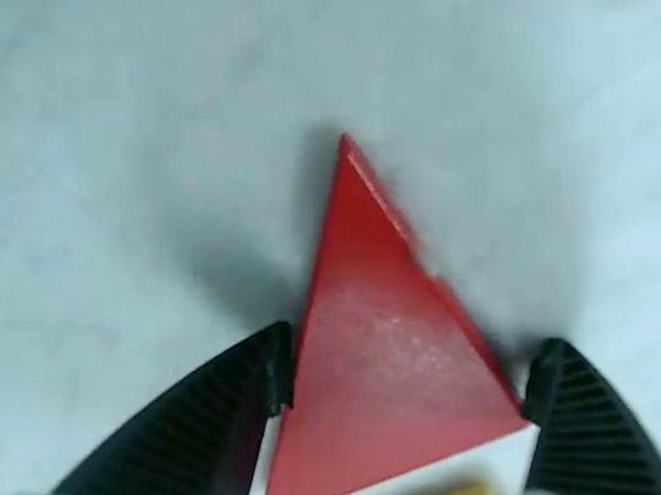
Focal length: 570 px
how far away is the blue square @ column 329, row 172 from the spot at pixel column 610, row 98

I don't see any blue square in this image.

